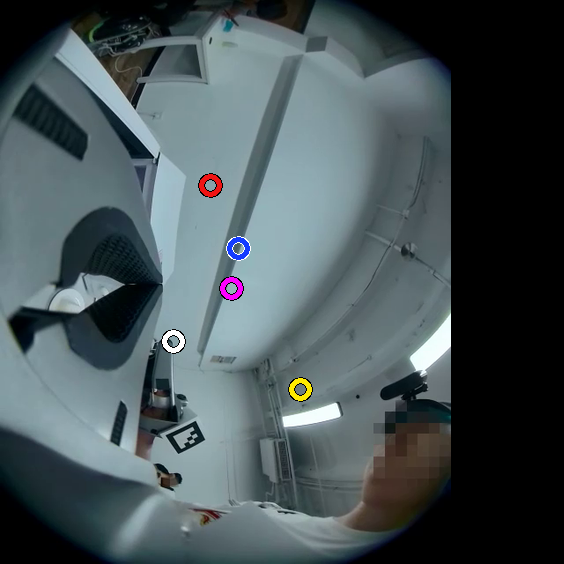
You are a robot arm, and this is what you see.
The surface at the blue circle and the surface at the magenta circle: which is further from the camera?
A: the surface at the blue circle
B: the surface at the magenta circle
B

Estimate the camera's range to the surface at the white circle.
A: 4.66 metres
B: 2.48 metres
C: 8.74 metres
B

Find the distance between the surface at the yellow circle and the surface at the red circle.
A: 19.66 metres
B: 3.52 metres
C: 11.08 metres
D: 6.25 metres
B

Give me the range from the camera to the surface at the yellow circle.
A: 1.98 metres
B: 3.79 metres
A

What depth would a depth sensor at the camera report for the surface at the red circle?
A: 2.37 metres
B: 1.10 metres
B

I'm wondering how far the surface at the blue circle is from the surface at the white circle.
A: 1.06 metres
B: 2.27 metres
B

